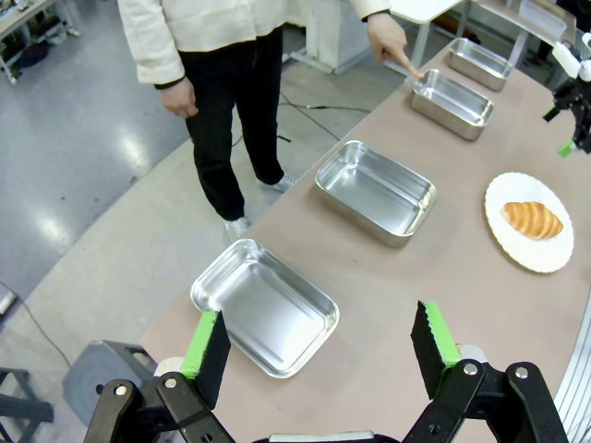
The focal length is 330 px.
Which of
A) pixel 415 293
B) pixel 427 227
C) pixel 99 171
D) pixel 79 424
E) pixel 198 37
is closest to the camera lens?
pixel 415 293

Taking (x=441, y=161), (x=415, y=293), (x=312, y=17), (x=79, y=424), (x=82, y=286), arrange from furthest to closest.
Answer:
(x=312, y=17) > (x=82, y=286) > (x=79, y=424) > (x=441, y=161) > (x=415, y=293)

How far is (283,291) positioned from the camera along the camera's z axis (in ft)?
1.591

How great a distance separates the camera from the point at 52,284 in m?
1.461

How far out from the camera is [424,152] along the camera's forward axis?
633 millimetres

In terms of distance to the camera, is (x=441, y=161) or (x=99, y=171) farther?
(x=99, y=171)

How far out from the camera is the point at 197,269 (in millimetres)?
1509

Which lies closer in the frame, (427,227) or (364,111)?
(427,227)

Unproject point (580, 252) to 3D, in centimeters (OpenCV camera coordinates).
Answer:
(59.2, 5.4, 51.3)

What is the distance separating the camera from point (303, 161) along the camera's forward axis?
179.2 cm

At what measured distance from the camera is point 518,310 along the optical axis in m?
0.467

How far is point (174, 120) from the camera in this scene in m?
2.004

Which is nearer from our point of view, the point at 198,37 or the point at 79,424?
the point at 198,37

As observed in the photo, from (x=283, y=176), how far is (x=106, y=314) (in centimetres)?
110.3

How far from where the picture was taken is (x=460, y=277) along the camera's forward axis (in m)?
0.501

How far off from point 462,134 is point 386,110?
0.176 meters

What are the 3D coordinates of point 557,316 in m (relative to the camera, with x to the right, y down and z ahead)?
(0.470, 0.161, 0.455)

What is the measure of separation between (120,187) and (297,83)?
1325 mm

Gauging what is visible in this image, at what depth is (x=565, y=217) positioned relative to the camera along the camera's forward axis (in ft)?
1.762

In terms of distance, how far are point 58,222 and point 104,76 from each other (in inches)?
58.25

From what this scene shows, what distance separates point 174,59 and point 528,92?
957 mm

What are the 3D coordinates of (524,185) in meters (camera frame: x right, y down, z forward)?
(0.473, -0.086, 0.578)

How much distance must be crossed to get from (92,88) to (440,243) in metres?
2.873
